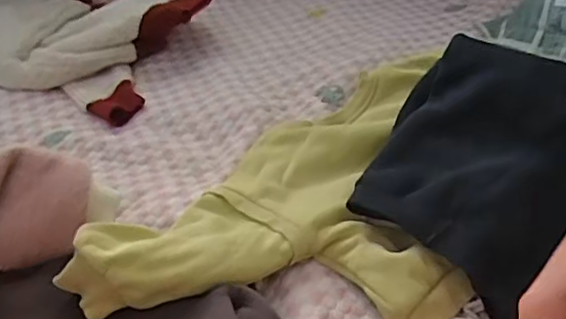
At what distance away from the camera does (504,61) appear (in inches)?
29.33

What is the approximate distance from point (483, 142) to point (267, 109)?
309 mm

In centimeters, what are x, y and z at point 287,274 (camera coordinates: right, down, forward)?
(0.4, 11.4, 61.2)

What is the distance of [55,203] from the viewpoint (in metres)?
0.568

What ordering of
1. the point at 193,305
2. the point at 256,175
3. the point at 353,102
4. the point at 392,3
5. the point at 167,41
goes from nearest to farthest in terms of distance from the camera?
the point at 193,305 < the point at 256,175 < the point at 353,102 < the point at 167,41 < the point at 392,3

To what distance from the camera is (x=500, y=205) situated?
57.7 centimetres

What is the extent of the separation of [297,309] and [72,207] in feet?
0.762

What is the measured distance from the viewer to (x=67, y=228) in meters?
0.566

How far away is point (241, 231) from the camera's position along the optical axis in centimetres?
62.1

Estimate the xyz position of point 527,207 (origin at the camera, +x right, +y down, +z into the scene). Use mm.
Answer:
(224, 44, 573)

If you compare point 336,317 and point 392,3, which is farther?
point 392,3

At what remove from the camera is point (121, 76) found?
0.907 m

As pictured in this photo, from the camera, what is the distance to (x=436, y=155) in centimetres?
64.9

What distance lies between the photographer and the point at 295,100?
89.1cm

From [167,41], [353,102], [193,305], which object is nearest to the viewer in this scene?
[193,305]

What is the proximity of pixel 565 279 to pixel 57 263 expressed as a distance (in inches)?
16.82

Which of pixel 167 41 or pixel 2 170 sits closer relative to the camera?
pixel 2 170

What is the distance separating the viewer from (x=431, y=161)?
0.643m

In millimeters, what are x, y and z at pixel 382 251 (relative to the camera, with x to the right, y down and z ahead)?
(92, 85, 573)

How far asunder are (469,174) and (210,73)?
1.504ft

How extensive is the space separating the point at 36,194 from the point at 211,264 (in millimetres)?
180

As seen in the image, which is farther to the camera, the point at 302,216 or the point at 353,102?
the point at 353,102

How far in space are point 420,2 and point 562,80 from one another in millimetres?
468
